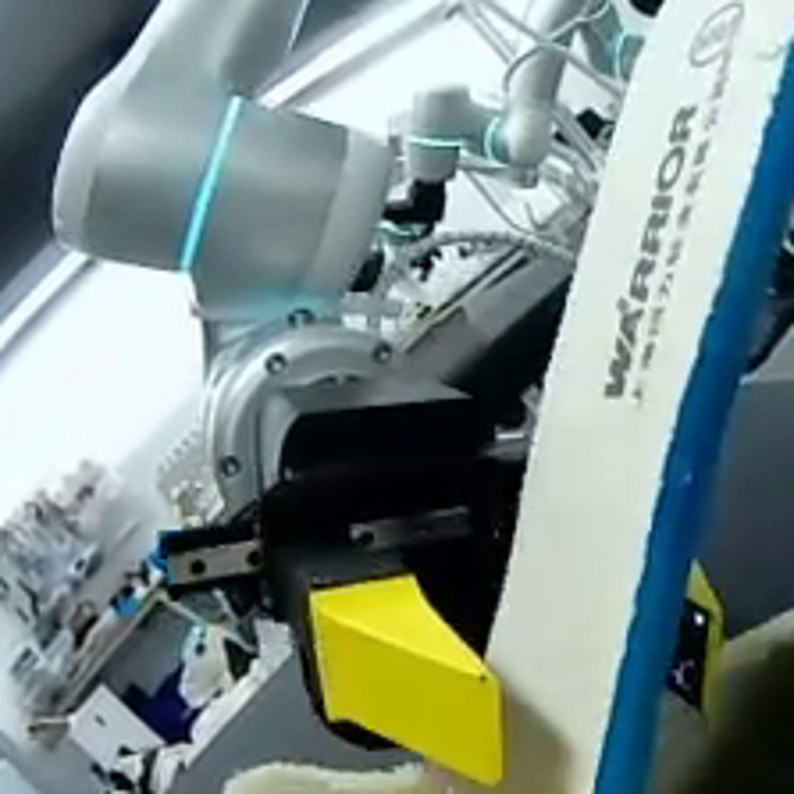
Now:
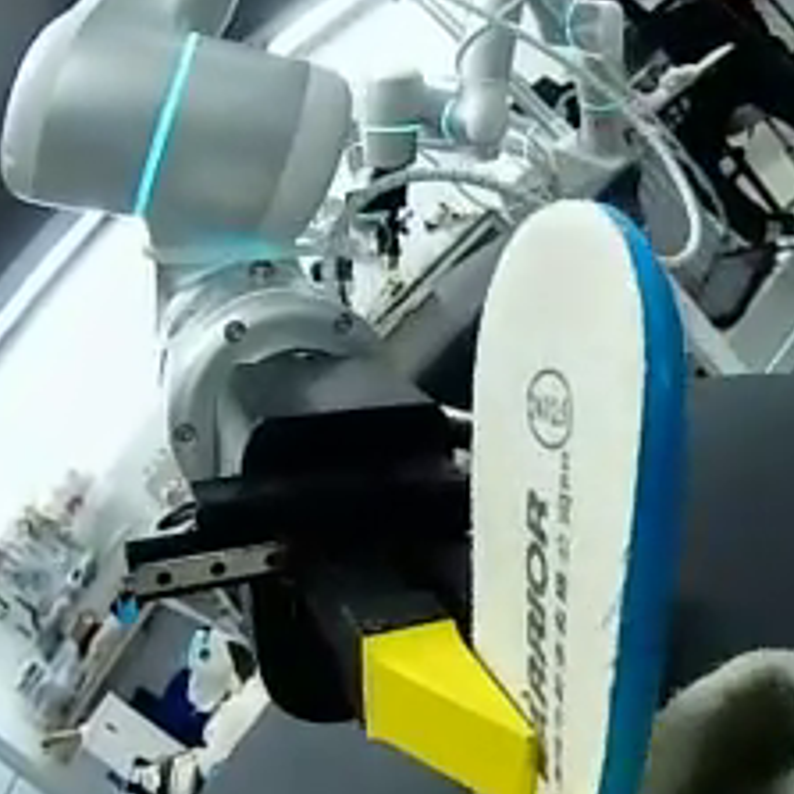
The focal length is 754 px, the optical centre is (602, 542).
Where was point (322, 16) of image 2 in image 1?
[381, 29]
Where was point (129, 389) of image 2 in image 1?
[153, 384]
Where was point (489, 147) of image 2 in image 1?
[529, 171]
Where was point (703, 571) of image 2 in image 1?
[721, 560]
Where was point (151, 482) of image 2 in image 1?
[163, 480]
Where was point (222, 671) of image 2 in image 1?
[216, 667]
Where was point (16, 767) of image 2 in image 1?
[0, 748]
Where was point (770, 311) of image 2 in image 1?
out of view
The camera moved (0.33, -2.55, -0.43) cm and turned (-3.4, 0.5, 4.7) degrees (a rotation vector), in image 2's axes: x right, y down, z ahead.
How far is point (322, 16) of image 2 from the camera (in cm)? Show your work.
Same point in image 1: (381, 29)
Lens distortion: too large to triangulate
Estimated depth ≈ 359.7 cm
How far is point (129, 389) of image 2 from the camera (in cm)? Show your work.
Same point in image 1: (153, 384)
Lens distortion: too large to triangulate
Estimated depth ≈ 364.0 cm
